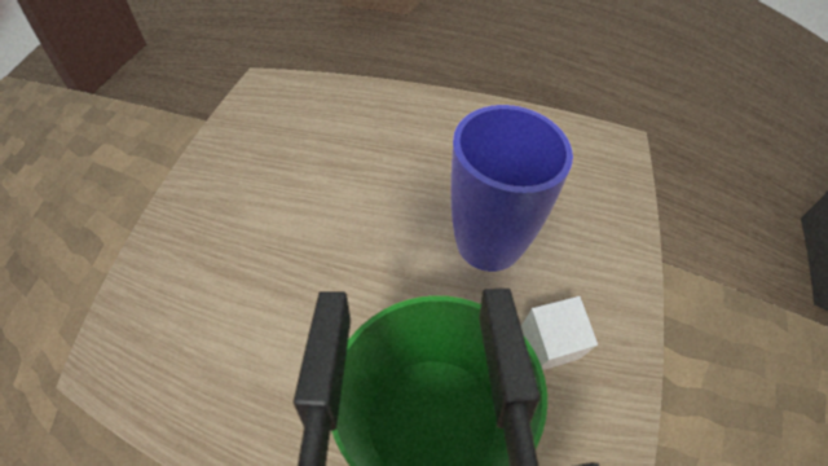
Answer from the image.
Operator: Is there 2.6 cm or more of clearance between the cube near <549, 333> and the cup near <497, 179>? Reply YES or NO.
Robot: YES
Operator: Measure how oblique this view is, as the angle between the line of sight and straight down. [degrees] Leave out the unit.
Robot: 32
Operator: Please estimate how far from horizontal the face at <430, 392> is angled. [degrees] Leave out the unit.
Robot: 0
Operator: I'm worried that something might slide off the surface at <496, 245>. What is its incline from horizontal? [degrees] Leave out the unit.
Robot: 85
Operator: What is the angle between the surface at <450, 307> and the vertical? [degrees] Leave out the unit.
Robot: 1
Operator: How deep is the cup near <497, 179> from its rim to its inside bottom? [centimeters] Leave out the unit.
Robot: 10.4
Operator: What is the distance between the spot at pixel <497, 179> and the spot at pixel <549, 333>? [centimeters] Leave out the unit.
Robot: 11.9
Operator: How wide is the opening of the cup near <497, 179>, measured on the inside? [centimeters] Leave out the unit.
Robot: 6.3
